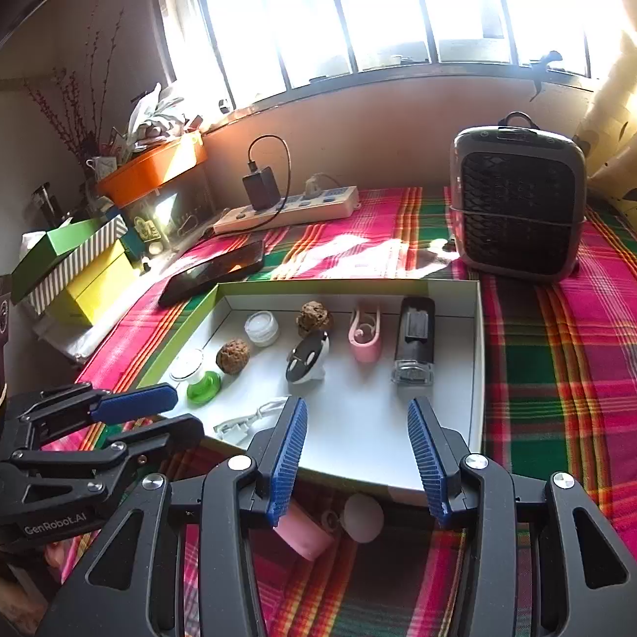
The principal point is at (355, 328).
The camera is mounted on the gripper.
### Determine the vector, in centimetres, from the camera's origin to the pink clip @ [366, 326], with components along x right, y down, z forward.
(0.8, -0.2, 22.0)

